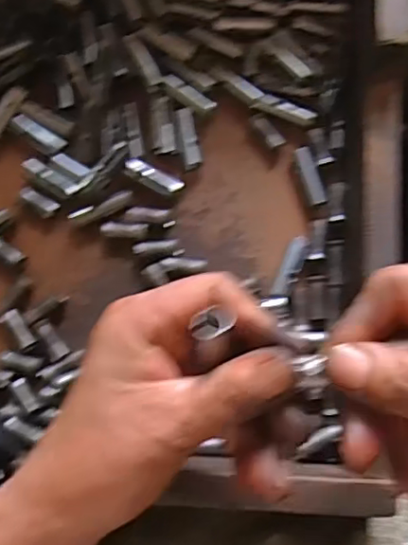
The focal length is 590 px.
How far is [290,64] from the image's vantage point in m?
0.353

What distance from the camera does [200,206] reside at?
1.196 feet

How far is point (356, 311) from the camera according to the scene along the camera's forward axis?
0.750ft

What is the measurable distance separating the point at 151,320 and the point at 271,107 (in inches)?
7.44

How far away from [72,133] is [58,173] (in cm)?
2.7

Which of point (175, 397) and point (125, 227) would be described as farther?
point (125, 227)

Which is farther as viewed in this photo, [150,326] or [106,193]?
[106,193]

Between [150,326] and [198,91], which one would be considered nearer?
[150,326]

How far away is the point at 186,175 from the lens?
36.7cm

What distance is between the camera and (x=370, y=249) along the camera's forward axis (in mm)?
305

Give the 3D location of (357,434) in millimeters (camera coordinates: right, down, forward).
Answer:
(54, 57, 212)

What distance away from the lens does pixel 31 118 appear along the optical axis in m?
0.368

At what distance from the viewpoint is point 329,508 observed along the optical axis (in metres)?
0.281

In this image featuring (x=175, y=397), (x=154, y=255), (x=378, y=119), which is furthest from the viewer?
(x=154, y=255)

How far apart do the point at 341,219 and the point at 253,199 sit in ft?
0.181

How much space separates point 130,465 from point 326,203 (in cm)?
20.2

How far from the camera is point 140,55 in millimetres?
360

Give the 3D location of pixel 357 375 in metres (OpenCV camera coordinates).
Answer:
(0.054, 0.036, 0.209)

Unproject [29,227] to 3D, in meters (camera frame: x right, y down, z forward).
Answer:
(-0.107, -0.028, 0.366)

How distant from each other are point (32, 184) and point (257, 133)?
0.142 meters

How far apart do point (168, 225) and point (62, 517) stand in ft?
0.605

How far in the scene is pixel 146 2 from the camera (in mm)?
356

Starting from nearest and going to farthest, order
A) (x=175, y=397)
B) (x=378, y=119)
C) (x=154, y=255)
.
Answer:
(x=175, y=397) → (x=378, y=119) → (x=154, y=255)
